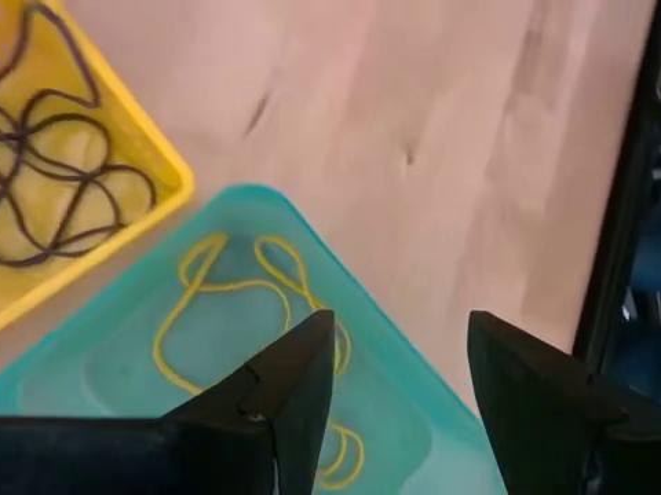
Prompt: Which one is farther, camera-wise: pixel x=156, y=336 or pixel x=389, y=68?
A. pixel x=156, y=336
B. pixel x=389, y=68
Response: B

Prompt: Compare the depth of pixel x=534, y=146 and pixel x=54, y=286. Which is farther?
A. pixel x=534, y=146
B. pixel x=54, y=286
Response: A

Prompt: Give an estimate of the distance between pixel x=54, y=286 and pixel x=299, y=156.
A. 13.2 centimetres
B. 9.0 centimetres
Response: A

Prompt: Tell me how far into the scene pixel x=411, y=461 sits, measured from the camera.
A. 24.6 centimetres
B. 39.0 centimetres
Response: A

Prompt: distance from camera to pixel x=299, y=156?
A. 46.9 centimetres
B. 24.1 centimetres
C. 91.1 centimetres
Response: B

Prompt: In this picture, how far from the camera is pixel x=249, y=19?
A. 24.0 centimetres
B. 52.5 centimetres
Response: A

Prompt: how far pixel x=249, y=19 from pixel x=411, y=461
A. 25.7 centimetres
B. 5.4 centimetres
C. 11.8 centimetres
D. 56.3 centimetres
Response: A

